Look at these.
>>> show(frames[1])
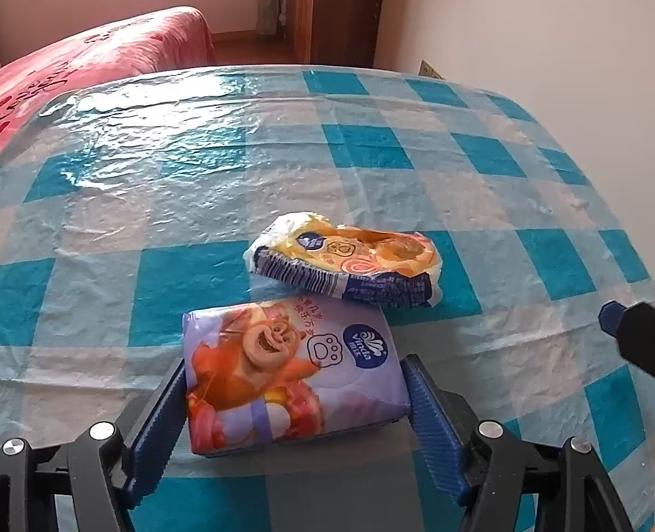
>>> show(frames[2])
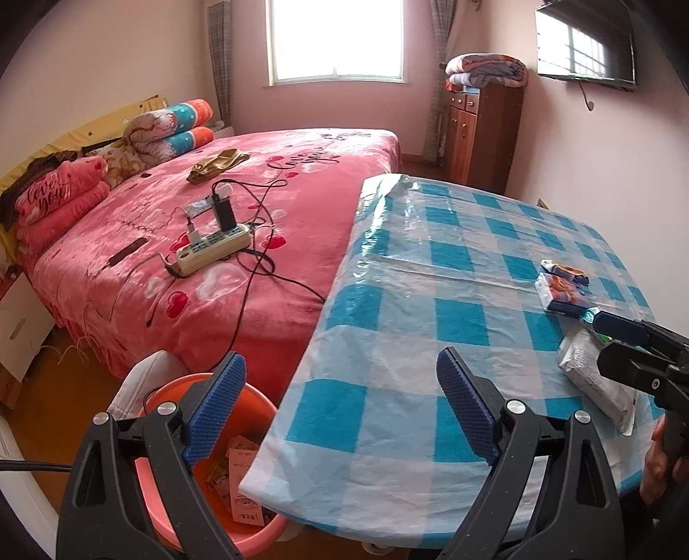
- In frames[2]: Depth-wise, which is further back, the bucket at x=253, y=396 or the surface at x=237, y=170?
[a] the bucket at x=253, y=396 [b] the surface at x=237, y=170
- b
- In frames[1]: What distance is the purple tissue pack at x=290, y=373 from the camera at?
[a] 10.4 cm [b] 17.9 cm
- a
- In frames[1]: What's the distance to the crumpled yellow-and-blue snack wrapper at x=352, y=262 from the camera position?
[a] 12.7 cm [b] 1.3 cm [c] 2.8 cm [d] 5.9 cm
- a
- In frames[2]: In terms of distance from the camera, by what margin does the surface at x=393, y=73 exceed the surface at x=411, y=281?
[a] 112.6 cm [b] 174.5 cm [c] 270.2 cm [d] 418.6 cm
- b
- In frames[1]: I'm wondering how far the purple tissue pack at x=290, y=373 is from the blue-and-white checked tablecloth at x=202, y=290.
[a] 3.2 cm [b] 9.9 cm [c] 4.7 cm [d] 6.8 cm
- d
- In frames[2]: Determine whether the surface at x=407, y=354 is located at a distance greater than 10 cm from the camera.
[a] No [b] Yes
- b
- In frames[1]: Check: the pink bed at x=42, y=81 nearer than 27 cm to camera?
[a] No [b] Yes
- a
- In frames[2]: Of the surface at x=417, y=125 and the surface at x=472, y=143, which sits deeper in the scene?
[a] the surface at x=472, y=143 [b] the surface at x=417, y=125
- b
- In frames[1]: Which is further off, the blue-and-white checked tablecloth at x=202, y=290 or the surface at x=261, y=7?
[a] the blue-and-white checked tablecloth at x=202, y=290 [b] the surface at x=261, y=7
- b
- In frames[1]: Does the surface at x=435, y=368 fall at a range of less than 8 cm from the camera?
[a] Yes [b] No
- b
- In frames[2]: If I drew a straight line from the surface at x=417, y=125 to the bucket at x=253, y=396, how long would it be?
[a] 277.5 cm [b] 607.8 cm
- a
